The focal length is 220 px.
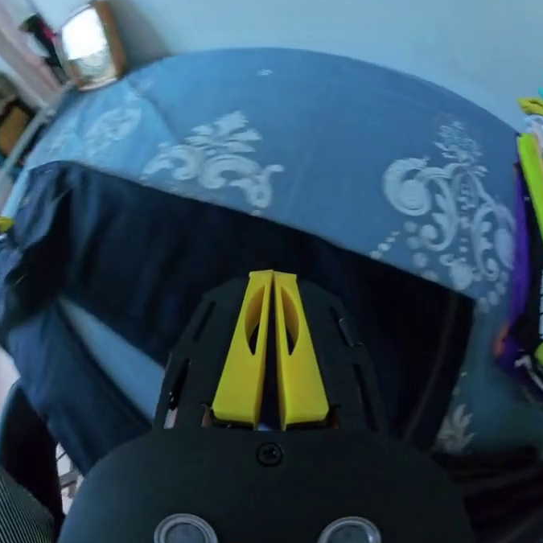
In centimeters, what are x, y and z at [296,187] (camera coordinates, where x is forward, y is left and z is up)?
(29.2, -3.4, 11.3)

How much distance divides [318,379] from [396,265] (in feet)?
0.77

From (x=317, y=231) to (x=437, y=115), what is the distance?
362mm

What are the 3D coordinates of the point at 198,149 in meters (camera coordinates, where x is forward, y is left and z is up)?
(0.332, 0.120, 0.203)

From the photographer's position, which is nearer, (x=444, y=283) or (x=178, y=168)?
(x=444, y=283)

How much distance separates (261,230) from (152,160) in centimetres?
25.3

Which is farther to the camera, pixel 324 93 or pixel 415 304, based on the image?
pixel 324 93

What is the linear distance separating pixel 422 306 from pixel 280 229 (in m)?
0.20

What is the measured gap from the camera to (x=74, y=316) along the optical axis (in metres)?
0.29

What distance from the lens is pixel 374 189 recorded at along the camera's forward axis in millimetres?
278

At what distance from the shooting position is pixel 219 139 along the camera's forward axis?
0.33 m

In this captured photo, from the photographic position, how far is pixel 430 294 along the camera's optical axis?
238mm

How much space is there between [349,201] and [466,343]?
0.800ft

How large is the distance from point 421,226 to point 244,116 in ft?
1.09

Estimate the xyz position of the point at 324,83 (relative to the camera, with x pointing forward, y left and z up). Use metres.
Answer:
(0.341, -0.102, 0.363)

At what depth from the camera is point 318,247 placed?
0.27m

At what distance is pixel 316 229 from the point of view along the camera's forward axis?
0.900 feet

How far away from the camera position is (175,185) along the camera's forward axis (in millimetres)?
320

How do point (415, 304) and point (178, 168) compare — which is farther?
point (178, 168)

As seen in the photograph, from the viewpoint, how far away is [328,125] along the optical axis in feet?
1.03

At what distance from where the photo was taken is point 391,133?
0.976 ft
